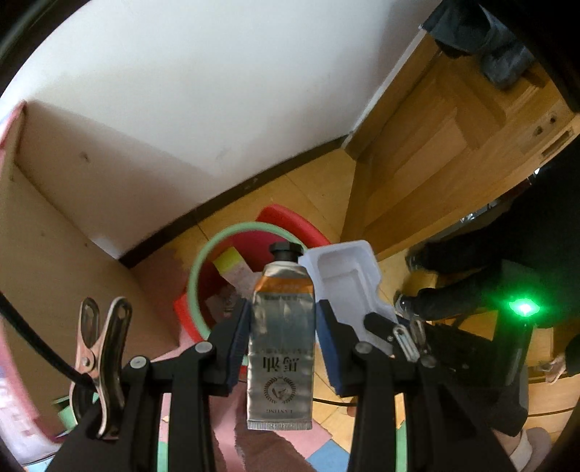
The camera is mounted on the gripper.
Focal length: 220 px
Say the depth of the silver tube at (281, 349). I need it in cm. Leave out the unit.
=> 10.5
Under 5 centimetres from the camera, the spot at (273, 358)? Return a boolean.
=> False
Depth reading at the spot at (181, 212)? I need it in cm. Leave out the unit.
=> 70.4
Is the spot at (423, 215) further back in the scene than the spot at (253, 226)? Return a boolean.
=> True
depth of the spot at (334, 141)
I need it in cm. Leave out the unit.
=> 108.7
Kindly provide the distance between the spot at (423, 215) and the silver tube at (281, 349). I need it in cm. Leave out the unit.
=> 51.3
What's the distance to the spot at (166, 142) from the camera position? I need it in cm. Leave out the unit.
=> 41.0
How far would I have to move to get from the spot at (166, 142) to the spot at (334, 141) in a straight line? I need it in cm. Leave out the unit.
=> 93.6
